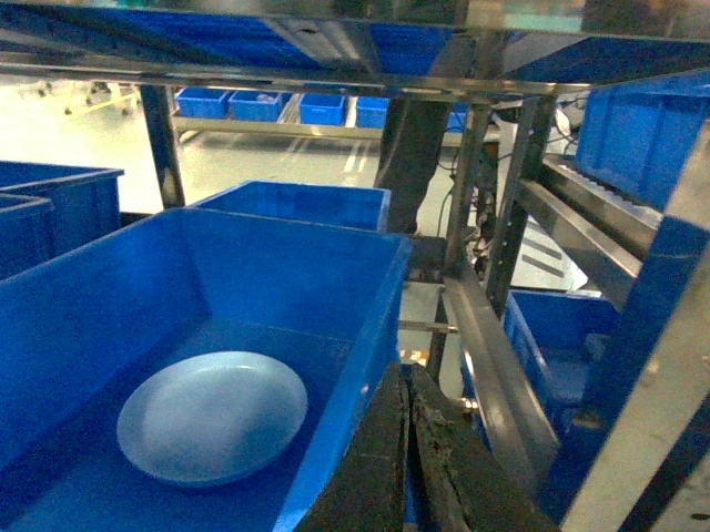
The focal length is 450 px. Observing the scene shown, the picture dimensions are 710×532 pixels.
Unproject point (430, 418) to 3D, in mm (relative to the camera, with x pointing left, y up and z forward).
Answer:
(-12, -25, 79)

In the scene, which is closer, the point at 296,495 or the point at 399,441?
the point at 399,441

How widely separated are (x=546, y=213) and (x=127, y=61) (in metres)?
0.634

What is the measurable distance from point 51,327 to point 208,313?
243 mm

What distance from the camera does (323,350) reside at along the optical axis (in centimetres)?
61.0

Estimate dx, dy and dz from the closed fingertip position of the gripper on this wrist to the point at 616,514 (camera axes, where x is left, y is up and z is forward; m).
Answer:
(-0.152, -0.129, 0.179)

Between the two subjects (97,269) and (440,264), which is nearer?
(97,269)

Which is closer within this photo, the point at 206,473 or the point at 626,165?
the point at 206,473

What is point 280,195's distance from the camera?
42.30 inches

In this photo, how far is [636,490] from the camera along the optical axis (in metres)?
0.266

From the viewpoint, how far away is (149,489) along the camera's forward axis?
1.311 feet

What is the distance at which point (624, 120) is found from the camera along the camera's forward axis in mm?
795

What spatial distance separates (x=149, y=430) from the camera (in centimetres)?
45.9

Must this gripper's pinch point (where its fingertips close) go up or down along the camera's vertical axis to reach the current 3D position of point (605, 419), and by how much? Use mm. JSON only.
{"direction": "down", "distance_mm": 59}

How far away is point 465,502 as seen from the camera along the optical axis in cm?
6.3

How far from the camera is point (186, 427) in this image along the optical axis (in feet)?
1.533

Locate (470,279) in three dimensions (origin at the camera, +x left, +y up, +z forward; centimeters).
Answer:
(-22.0, -0.9, 90.0)

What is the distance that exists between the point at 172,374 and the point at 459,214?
0.688 m

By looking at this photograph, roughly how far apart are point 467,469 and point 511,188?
3.023 feet

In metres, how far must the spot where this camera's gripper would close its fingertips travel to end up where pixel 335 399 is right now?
0.183

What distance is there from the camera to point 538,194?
81.4 cm

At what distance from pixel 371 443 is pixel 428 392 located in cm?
1.8

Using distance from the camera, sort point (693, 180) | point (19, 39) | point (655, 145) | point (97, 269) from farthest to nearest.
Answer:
1. point (655, 145)
2. point (97, 269)
3. point (19, 39)
4. point (693, 180)

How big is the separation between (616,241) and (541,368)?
0.482 metres

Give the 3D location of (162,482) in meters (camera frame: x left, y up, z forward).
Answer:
(0.179, -0.187, 0.398)

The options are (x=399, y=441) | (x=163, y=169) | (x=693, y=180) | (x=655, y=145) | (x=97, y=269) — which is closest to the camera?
(x=399, y=441)

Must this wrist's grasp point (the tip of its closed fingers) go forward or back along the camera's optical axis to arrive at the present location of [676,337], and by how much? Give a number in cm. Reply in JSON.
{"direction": "forward", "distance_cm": 10.6}
